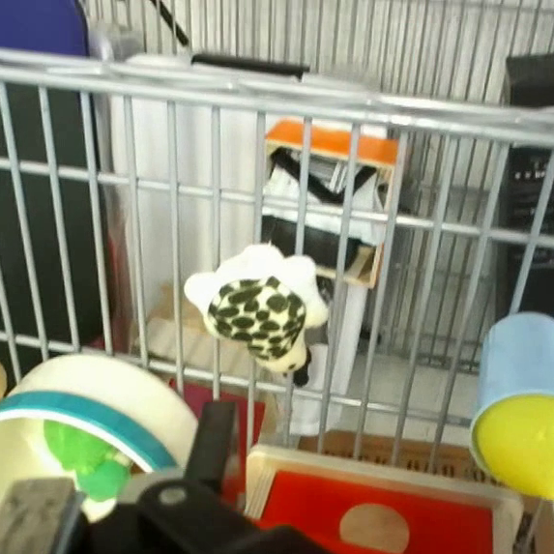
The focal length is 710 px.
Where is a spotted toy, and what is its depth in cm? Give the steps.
Pixel: (257, 308)
Edge pixels: (201, 272), (315, 327)
Size in pixels = sqrt((315 - 201)^2 + (327 - 272)^2) = 127 px
True size ≈ 5.5 cm
Depth = focal length * true size / size in pixels = 710 * 5.5 / 127 = 30.7 cm
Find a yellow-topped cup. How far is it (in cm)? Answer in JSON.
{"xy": [539, 387], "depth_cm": 26.0}
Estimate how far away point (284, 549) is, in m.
0.093
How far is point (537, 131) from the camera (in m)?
0.275
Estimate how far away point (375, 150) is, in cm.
66.0
